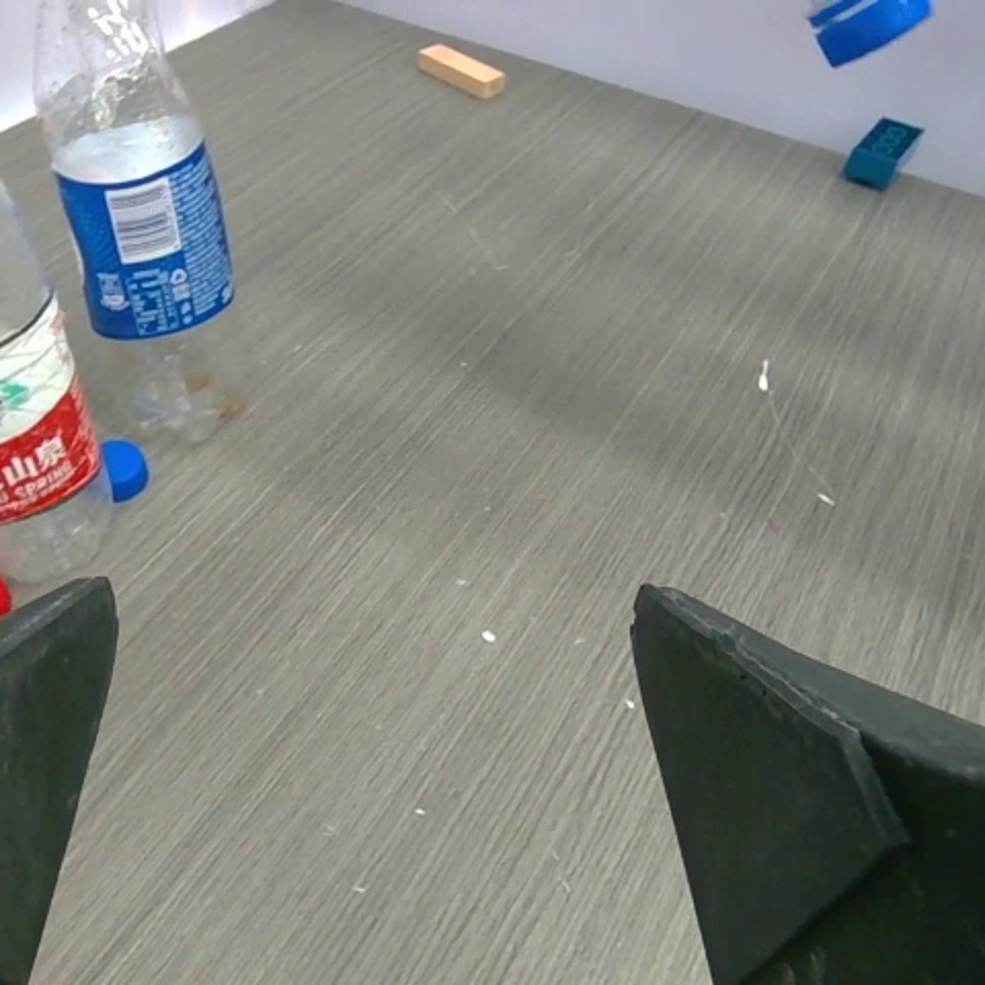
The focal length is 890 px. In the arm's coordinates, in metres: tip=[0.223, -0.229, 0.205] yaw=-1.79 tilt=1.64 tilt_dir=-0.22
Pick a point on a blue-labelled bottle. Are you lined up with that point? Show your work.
Blue-labelled bottle: at (136, 183)
Going straight down, the gripper lands at: (378, 958)
Offset right in the image: about -0.093 m
Offset up in the image: about 0.229 m
Image right, in the arm's axes = (cos(yaw), sin(yaw)) = (cos(-1.79), sin(-1.79)) = (-0.217, -0.976)
Image up, in the arm's axes = (-sin(yaw), cos(yaw)) = (0.976, -0.217)
Move = offset right * image right + offset up * image up = -0.093 * (-0.217, -0.976) + 0.229 * (0.976, -0.217) = (0.244, 0.041) m
New position = tip + move = (0.223, -0.229) + (0.244, 0.041) = (0.467, -0.188) m
Distance to move = sqrt(0.244^2 + 0.041^2) = 0.247 m
Lined up (within 0.02 m)? 0.247 >= 0.02, so no
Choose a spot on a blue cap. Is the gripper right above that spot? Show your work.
Blue cap: at (124, 460)
Going straight down, the gripper lands at: (378, 958)
Offset right in the image: about -0.120 m
Offset up in the image: about 0.208 m
Image right, in the arm's axes = (cos(yaw), sin(yaw)) = (cos(-1.79), sin(-1.79)) = (-0.217, -0.976)
Image up, in the arm's axes = (-sin(yaw), cos(yaw)) = (0.976, -0.217)
Move = offset right * image right + offset up * image up = -0.120 * (-0.217, -0.976) + 0.208 * (0.976, -0.217) = (0.229, 0.072) m
New position = tip + move = (0.223, -0.229) + (0.229, 0.072) = (0.452, -0.157) m
Distance to move = sqrt(0.229^2 + 0.072^2) = 0.240 m
Lined up (within 0.02 m)? 0.240 >= 0.02, so no
